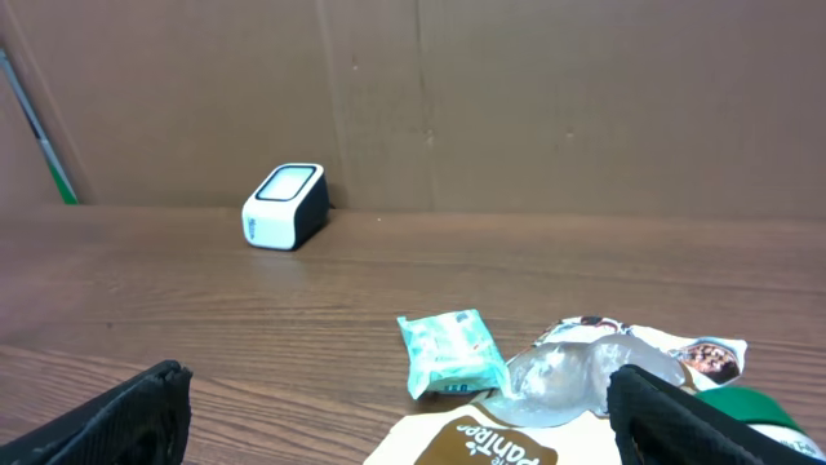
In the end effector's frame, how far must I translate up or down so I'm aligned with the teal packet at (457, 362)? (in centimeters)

down: 14.3 cm

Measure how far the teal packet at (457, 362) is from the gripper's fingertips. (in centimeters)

22.3 cm

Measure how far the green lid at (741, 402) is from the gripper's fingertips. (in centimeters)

22.4 cm

